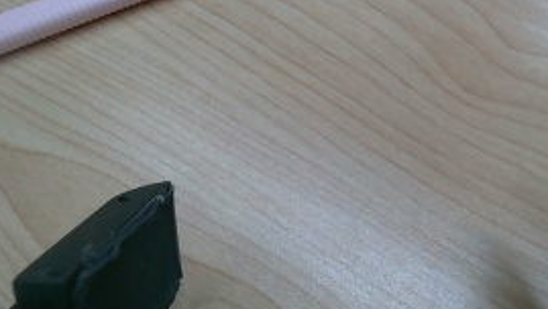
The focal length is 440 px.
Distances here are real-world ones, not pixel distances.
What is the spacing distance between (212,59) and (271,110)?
2.7cm

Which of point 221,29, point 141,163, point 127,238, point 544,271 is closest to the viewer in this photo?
point 127,238

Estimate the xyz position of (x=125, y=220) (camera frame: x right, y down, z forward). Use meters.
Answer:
(-0.025, 0.011, 0.077)

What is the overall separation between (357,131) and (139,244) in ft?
0.232

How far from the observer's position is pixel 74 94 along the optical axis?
0.455 ft

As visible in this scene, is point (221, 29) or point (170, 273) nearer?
point (170, 273)

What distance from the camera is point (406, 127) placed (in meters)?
0.125

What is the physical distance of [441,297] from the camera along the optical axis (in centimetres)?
10.0

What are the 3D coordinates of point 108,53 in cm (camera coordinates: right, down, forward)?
(-5.1, -3.1, 14.6)

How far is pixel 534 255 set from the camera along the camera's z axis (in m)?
0.103

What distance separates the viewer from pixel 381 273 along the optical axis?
0.104 metres

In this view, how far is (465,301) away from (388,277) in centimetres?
1.9

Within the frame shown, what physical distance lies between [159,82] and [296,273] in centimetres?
7.2

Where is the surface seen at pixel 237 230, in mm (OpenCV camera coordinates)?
(-9, 19, 113)

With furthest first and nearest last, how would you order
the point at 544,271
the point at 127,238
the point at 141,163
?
the point at 141,163
the point at 544,271
the point at 127,238

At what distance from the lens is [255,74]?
13.8 cm

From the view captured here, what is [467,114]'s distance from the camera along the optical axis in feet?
0.411

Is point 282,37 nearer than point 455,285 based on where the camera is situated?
No

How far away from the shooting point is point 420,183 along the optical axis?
11.5cm

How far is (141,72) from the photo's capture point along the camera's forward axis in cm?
14.1

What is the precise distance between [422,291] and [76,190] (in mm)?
93

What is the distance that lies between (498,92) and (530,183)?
0.103 feet

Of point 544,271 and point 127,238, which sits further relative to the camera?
point 544,271
